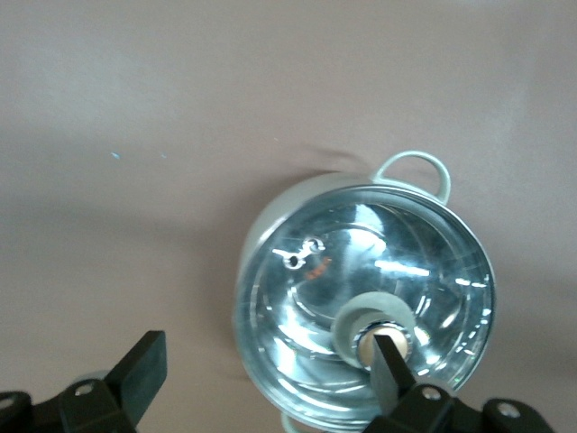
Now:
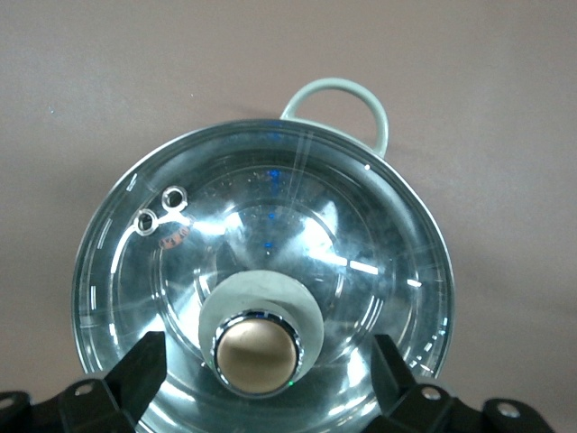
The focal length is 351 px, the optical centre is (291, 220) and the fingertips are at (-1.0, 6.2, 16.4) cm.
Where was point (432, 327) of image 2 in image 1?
[477, 318]
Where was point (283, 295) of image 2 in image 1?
[391, 307]
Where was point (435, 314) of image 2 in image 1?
[480, 309]
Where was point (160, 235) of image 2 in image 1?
[304, 270]
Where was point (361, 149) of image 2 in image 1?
[431, 201]
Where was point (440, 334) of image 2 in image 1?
[482, 323]
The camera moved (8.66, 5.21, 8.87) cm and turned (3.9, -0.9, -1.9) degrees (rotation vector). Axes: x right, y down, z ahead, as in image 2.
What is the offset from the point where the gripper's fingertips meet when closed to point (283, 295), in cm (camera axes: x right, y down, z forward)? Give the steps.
In image 1: (391, 307)
Lens distortion: small
Without the rotation = (391, 307) rotated by (-3.9, 0.9, 1.9) degrees = (396, 337)
Shift in x = 396 − 283 = 113 px
Pixels from centre = 396 − 291 = 105 px
Depth = (focal length × move right − pixels from centre × move ahead) / shift = (351 × 8.66 − 105 × 8.87) / 113 = (3039.66 − 931.35) / 113 = 2108.31 / 113 = 18.7 cm
Right of the camera = (x − centre x) × depth / focal length = (283 − 291) × 18.7 / 351 = -0.4 cm
Down from the camera = (y − centre y) × depth / focal length = (295 − 220) × 18.7 / 351 = 4.0 cm
From the fingertips = (right, down, depth) − fingertips = (-0.4, 4.0, 18.7) − (-1.0, 6.2, 16.4) = (0.6, -2.2, 2.3) cm
Between the fingers? no
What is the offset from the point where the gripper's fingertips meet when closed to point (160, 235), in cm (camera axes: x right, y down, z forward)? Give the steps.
In image 1: (304, 270)
Lens distortion: small
Without the rotation = (304, 270) rotated by (-3.9, 0.9, 1.9) degrees = (308, 295)
Shift in x = 308 − 160 = 148 px
Pixels from centre = 308 − 291 = 17 px
Depth = (focal length × move right − pixels from centre × move ahead) / shift = (351 × 8.66 − 17 × 8.87) / 148 = (3039.66 − 150.79) / 148 = 2888.87 / 148 = 19.5 cm
Right of the camera = (x − centre x) × depth / focal length = (160 − 291) × 19.5 / 351 = -7.3 cm
Down from the camera = (y − centre y) × depth / focal length = (235 − 220) × 19.5 / 351 = 0.8 cm
From the fingertips = (right, down, depth) − fingertips = (-7.3, 0.8, 19.5) − (-1.0, 6.2, 16.4) = (-6.3, -5.4, 3.1) cm
Between the fingers? no
